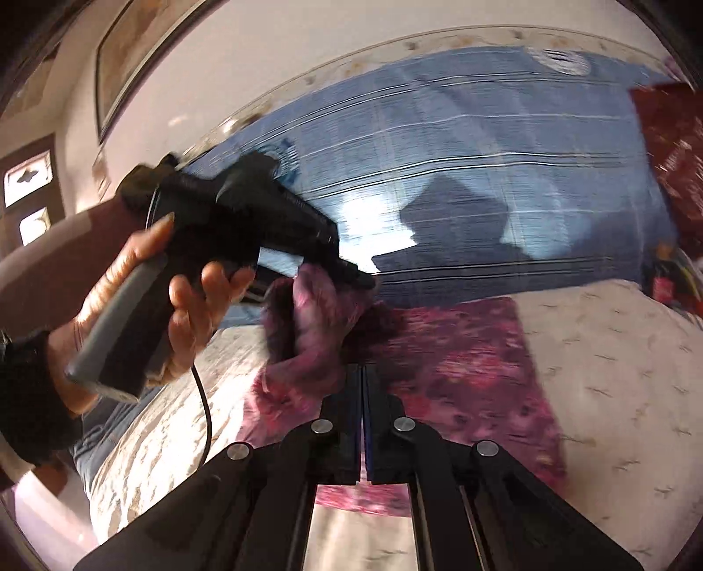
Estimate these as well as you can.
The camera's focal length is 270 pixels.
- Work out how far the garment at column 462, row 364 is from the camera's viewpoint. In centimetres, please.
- 22.3 centimetres
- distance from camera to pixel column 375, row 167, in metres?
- 0.370 metres
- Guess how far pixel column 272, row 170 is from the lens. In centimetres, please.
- 15.7 centimetres
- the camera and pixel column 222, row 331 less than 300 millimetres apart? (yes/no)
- no
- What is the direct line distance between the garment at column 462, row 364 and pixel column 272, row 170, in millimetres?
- 216 millimetres
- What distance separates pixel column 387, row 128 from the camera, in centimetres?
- 35.0 centimetres
